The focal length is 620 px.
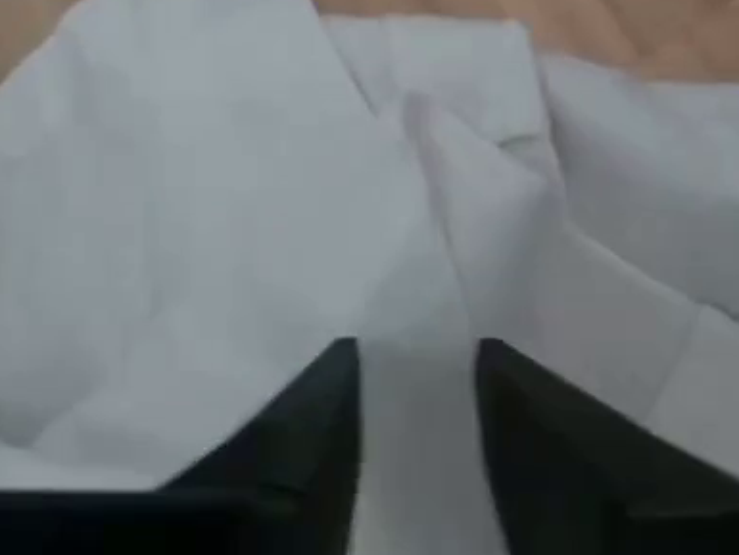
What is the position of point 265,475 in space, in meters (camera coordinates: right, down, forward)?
(-0.010, 0.019, 0.061)

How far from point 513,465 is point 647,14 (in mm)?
137

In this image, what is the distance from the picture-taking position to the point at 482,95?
164 millimetres

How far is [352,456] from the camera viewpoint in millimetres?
87

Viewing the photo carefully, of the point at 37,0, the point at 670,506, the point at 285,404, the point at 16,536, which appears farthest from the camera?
the point at 37,0

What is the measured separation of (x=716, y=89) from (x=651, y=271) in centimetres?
5.1

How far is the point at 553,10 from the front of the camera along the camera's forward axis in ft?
0.574

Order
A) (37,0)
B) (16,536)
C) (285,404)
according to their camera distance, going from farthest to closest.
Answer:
(37,0) → (285,404) → (16,536)

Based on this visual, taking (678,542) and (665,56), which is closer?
(678,542)

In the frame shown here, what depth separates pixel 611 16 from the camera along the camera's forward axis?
0.554ft

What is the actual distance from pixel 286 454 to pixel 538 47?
0.149 meters

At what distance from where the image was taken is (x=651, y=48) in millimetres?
164

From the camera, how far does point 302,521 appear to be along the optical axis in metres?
0.055

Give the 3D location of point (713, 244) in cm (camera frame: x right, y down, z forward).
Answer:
(8.0, -0.8, 14.7)

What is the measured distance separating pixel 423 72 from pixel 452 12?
1.17 inches

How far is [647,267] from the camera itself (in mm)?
150

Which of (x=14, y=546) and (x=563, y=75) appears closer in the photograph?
(x=14, y=546)

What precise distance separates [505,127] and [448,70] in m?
0.025

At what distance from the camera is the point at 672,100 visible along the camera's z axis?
0.157 meters

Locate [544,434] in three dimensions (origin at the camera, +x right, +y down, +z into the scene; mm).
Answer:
(20, 18, 73)

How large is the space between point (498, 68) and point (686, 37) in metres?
0.049

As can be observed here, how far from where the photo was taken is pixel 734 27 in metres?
0.157

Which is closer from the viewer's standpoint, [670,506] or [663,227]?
[670,506]
